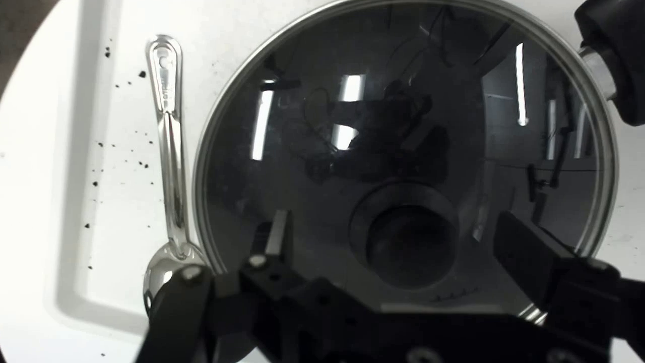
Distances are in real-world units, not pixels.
### How far off is point (585, 42) from point (615, 39)?
0.7 inches

### Q: distance between point (49, 21) and point (102, 80)?
~2.3 inches

### As seen in the photo, which lies farther from the camera: point (237, 314) or point (554, 15)?
I'd go with point (554, 15).

### I'd like the distance from the camera to point (116, 17).
12.4 inches, roughly.

### Need depth of point (102, 80) from the camera.
Maybe 13.2 inches.

### How much extra distance from the camera does point (49, 21) have compared with point (615, 39)?
5.2 inches.

### Based on this photo, what's the distance between point (237, 314) and point (116, 17)?
Close to 12.2 inches.

### Depth reading at point (585, 42)?
Its depth is about 7.9 inches.

